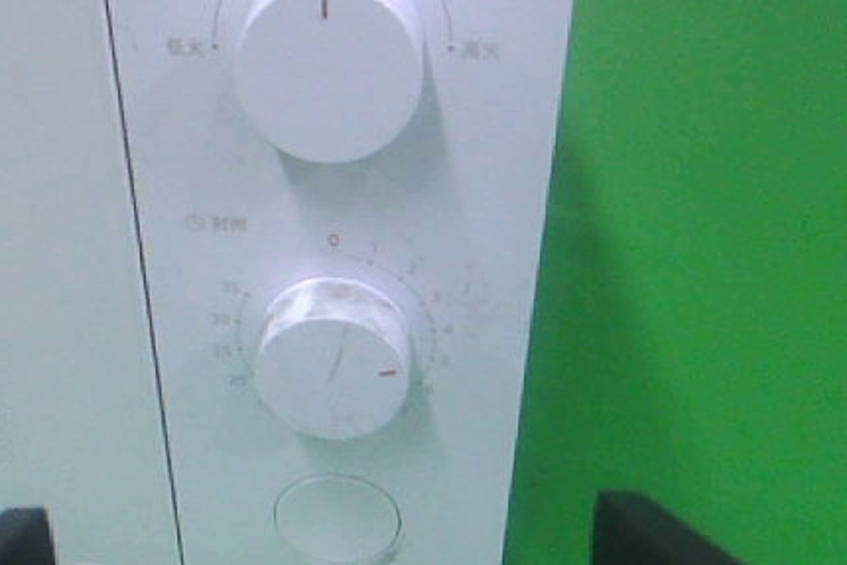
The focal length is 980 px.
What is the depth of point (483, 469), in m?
0.26
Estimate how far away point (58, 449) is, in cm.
26.5
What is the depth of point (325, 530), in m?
0.27
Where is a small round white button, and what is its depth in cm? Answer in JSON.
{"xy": [339, 520], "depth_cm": 27.1}
